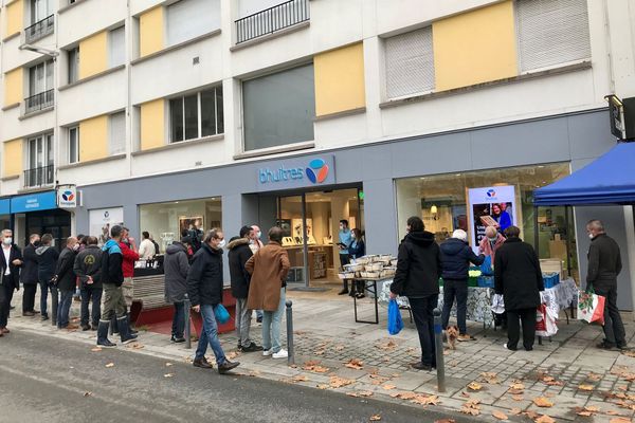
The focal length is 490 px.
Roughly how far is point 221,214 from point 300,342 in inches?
305

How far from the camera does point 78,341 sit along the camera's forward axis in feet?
28.3

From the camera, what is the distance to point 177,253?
8039 mm

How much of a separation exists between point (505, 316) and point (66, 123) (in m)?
18.1

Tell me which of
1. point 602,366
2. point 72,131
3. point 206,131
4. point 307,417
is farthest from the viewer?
point 72,131

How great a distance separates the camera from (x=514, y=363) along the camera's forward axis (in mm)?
6324

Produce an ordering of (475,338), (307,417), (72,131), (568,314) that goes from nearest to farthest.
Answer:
(307,417)
(475,338)
(568,314)
(72,131)

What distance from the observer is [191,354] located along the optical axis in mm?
7344

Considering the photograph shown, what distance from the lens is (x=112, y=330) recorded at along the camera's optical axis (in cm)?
895

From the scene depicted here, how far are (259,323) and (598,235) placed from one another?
5.90 m

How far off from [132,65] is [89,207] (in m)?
5.51

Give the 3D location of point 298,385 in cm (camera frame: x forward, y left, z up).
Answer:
(579, 22, -204)

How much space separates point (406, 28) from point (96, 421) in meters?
10.1

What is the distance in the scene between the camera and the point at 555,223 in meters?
9.90

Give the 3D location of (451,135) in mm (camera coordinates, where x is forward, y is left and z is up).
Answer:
(10719, -2909, 1644)

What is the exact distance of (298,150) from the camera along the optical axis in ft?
43.4

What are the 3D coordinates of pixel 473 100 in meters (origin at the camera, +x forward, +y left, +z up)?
(10.52, -3.33, 2.36)

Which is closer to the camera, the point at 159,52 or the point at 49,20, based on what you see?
the point at 159,52

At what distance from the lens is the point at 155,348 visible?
7828mm

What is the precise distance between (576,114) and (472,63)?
2437 millimetres

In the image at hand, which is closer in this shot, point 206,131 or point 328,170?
point 328,170

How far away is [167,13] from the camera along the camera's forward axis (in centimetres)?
1662

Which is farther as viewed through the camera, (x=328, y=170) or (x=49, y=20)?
(x=49, y=20)
